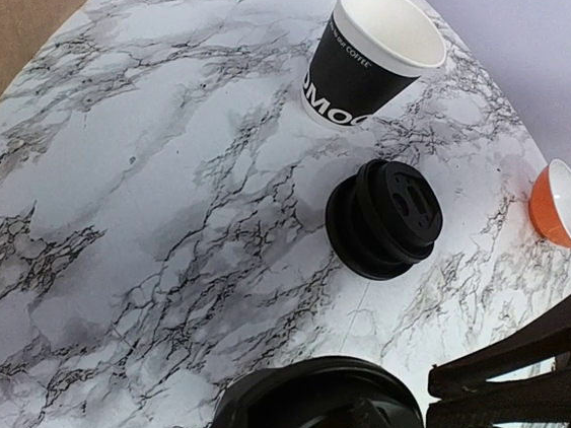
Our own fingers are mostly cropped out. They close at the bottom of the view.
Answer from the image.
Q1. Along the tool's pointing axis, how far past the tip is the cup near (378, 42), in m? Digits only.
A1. 0.152

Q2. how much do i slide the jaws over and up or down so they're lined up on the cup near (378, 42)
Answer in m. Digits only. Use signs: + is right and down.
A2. +0.049, -0.118

